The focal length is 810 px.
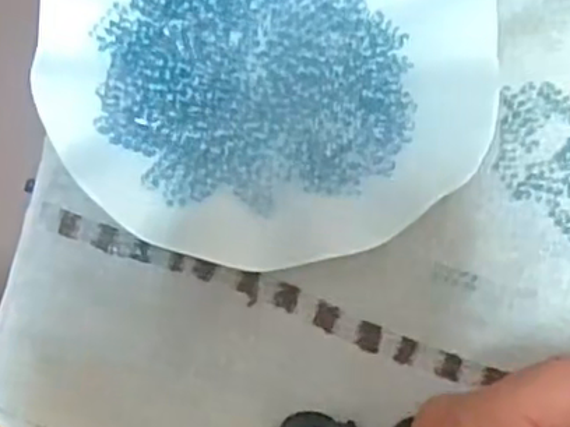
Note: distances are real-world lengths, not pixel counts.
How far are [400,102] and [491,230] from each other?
0.211 feet

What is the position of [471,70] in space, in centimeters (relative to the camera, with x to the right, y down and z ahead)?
(7.6, -5.9, 33.1)

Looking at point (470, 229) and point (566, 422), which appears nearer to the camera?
point (566, 422)

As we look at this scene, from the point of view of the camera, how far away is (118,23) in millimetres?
341

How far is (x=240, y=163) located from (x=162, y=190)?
0.108 ft

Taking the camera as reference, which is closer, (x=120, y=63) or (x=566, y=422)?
(x=566, y=422)

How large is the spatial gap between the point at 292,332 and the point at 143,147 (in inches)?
3.72

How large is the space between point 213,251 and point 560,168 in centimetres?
14.9

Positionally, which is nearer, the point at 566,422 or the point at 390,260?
the point at 566,422

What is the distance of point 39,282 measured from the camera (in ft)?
1.044

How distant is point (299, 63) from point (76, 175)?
4.03 inches

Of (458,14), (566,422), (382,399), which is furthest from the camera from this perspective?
(458,14)

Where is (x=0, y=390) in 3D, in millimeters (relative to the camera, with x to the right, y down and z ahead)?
(-108, 67, 308)

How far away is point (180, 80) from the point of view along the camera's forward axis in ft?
1.086

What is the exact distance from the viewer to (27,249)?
12.77 inches

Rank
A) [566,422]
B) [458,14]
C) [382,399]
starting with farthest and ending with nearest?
[458,14] > [382,399] > [566,422]

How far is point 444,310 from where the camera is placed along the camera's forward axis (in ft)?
1.050

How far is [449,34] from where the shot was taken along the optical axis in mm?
339

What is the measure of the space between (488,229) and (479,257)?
12 mm

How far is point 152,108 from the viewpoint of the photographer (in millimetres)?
327

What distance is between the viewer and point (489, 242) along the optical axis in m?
0.328

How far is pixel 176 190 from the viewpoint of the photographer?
0.319 m

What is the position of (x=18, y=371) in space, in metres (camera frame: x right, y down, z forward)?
(-0.101, 0.060, 0.308)
